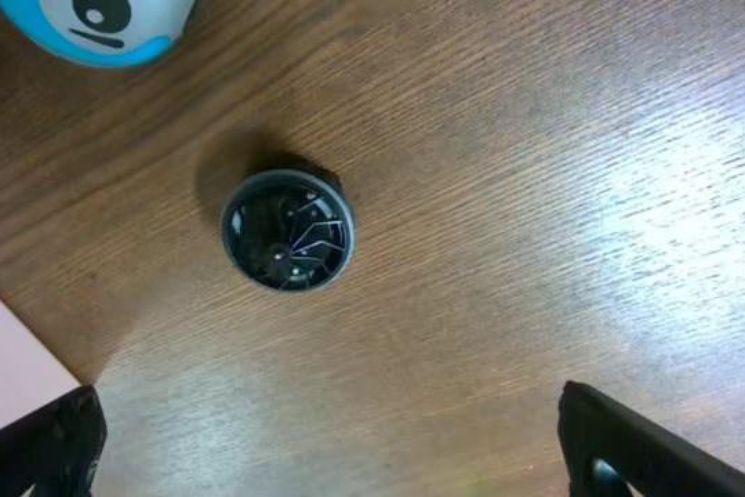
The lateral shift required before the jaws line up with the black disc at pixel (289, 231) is one centimetre to the left.
